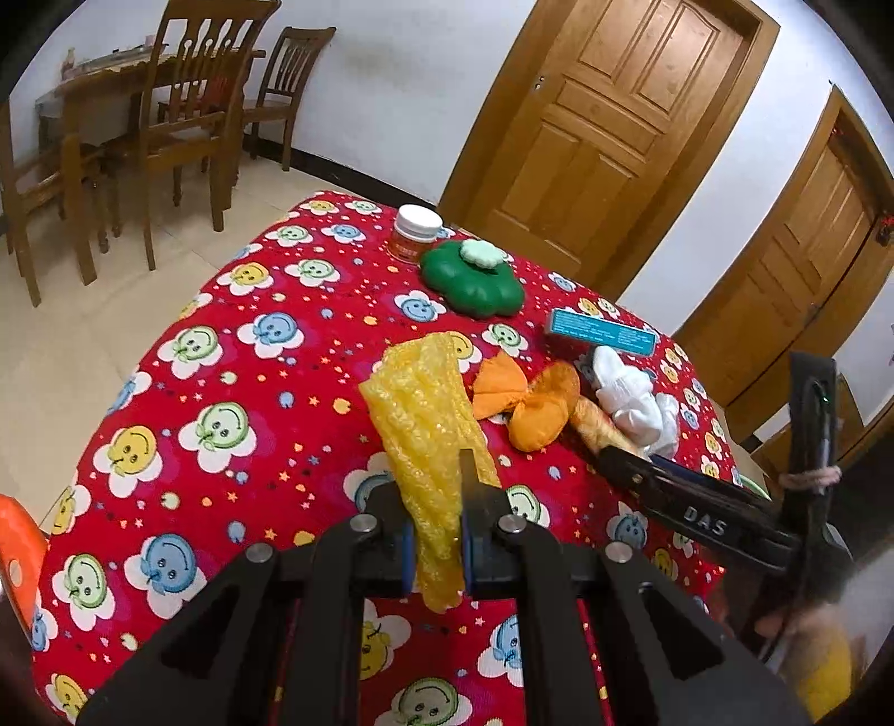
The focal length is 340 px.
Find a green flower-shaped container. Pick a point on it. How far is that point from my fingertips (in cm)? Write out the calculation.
Where the fingertips would meet: at (442, 459), depth: about 13.1 cm
Green flower-shaped container: at (473, 291), depth: about 26.4 cm
Forward = object depth - fingertip depth = 26.4 - 13.1 = 13.3 cm
Right of the fingertips: about 2.4 cm
Down from the fingertips: about -9.6 cm
Distance = sqrt(forward^2 + right^2 + down^2) = sqrt(13.3^2 + 2.4^2 + (-9.6)^2) = 16.6 cm
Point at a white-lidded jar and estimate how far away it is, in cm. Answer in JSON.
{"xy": [417, 225], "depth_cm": 26.9}
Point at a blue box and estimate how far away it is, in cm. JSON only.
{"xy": [597, 331], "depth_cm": 24.4}
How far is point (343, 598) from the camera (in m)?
0.05
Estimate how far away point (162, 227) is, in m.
0.98
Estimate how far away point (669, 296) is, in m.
1.34
